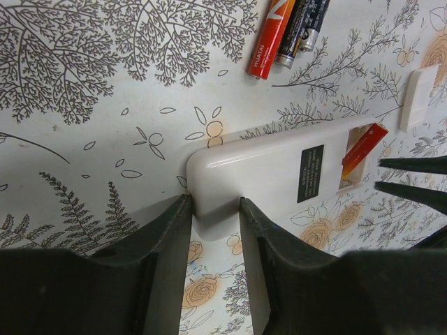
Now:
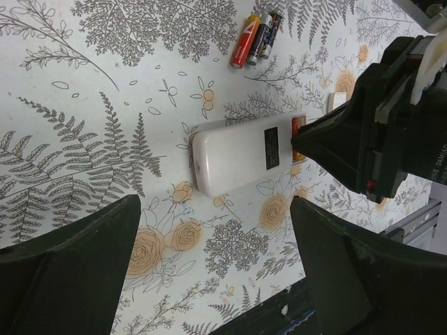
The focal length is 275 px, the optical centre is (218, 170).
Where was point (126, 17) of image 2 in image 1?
[51, 47]
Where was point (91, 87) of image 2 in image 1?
[23, 170]
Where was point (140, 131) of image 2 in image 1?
[116, 204]
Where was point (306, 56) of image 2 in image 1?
[379, 24]
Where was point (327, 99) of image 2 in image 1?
[405, 81]
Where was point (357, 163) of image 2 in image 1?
moved
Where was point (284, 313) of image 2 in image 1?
hidden
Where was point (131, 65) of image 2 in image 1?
[80, 121]
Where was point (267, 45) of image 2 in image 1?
[311, 30]
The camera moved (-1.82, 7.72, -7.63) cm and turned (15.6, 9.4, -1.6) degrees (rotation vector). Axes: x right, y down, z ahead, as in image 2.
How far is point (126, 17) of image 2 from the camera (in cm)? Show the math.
In image 1: (51, 47)
Lens distortion: small
With the camera's turn undone = (51, 47) rotated by (-15.6, -9.4, 1.6) degrees = (3, 115)
Parallax in x = 3 - 126 = -123 px
Pixels from centre = 3 - 218 = -215 px
Depth = (focal length · move right - pixels from centre · move ahead) / parallax = (275 · (-1.82) - (-215) · (-7.63)) / (-123) = (-500.5 - 1640.45) / (-123) = -2140.95 / (-123) = 17.4 cm
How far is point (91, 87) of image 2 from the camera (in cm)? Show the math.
In image 1: (23, 170)
Lens distortion: small
With the camera's turn undone = (23, 170) rotated by (-15.6, -9.4, 1.6) degrees = (-66, 246)
Parallax in y = 246 - 87 = 159 px
Pixels from centre = 246 - 170 = 76 px
Depth = (focal length · move down - pixels from centre · move ahead) / parallax = (275 · 7.72 - 76 · (-7.63)) / 159 = (2123 - (-579.88)) / 159 = 2702.88 / 159 = 17.0 cm
